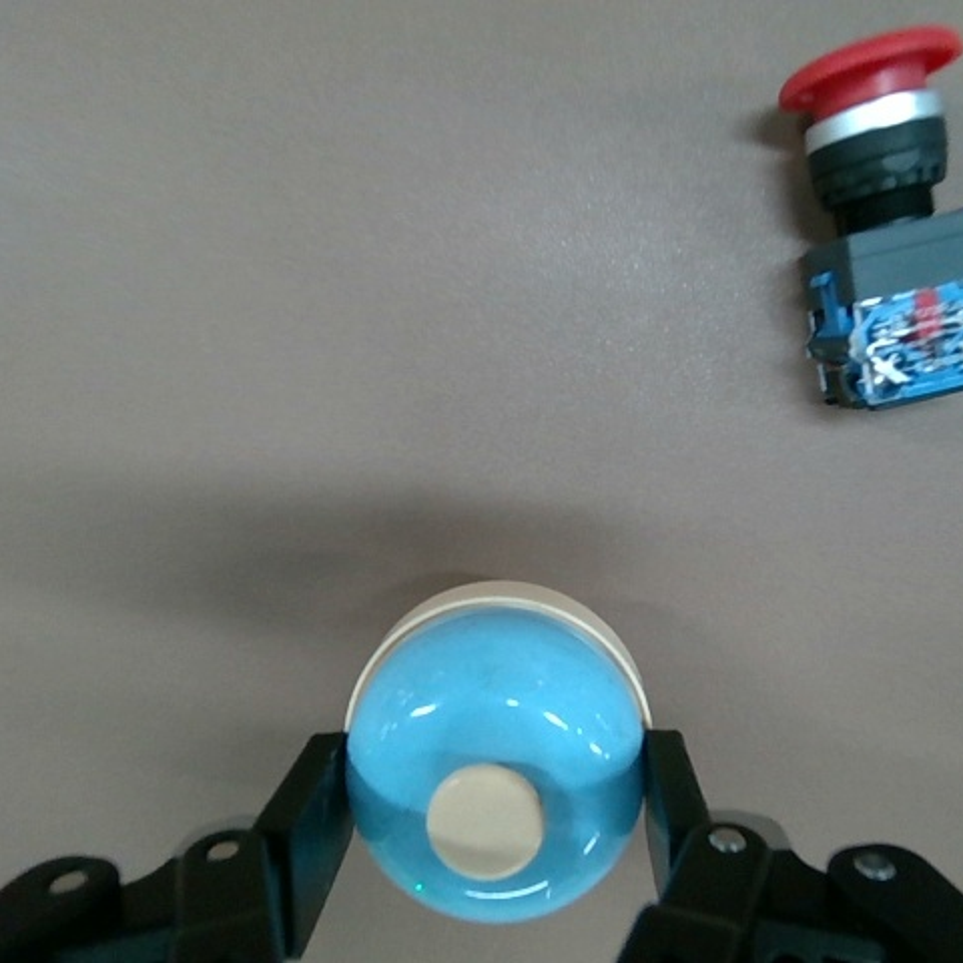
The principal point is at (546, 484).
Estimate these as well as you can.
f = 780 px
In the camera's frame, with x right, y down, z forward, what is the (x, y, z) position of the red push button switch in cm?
(7.6, -5.9, 17.2)
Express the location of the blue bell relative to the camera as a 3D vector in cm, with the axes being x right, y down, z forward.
(-0.9, 4.9, 12.9)
